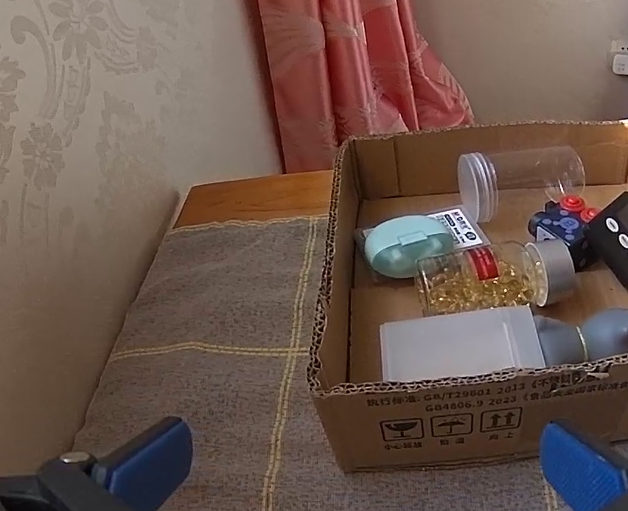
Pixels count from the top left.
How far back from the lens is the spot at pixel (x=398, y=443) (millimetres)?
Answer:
About 260 mm.
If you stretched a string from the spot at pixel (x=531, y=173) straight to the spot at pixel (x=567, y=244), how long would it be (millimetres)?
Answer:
I get 71 mm.
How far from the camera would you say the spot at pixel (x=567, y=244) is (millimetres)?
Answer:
Looks like 333 mm.
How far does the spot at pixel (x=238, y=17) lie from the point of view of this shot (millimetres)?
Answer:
It's roughly 783 mm from the lens.
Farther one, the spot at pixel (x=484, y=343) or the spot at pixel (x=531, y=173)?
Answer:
It would be the spot at pixel (x=531, y=173).
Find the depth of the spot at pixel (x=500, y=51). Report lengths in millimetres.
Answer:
Looks like 1352 mm.
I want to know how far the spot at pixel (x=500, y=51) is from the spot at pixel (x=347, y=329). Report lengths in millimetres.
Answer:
Just about 1271 mm.
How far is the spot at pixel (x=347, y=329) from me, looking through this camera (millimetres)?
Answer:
The camera is 336 mm from the spot at pixel (x=347, y=329).
